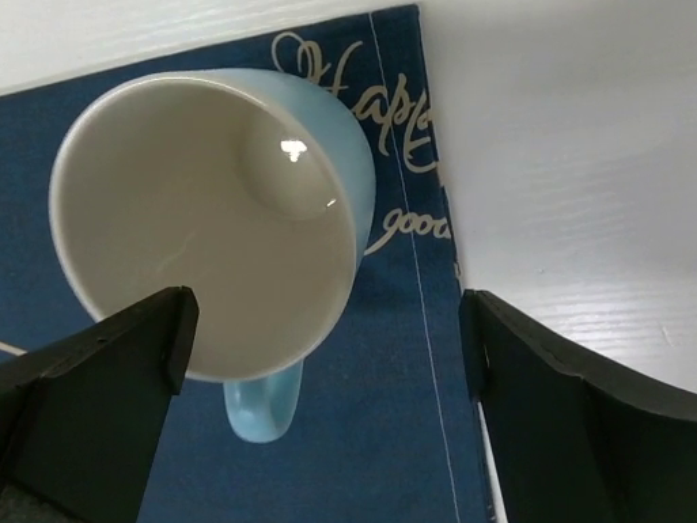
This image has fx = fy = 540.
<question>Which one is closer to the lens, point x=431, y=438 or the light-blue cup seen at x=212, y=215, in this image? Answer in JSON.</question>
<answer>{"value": "light-blue cup seen at x=212, y=215"}</answer>
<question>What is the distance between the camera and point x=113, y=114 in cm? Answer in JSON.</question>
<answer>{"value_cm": 13.2}</answer>
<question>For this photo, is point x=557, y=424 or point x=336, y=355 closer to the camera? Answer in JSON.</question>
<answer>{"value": "point x=557, y=424"}</answer>
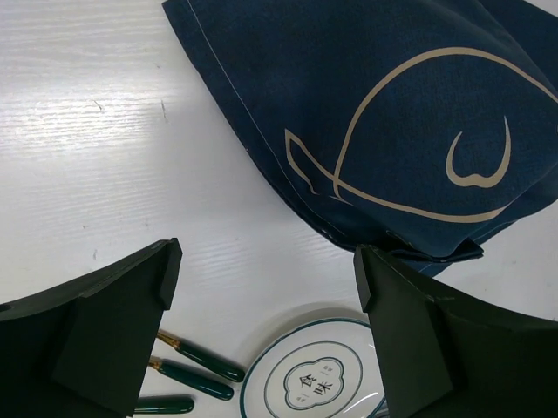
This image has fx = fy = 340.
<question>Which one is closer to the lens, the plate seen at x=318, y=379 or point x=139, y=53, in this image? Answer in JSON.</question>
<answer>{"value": "point x=139, y=53"}</answer>
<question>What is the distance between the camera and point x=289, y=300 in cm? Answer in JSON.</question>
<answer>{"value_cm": 34.7}</answer>
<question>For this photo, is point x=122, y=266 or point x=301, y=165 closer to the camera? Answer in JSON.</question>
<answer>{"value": "point x=122, y=266"}</answer>
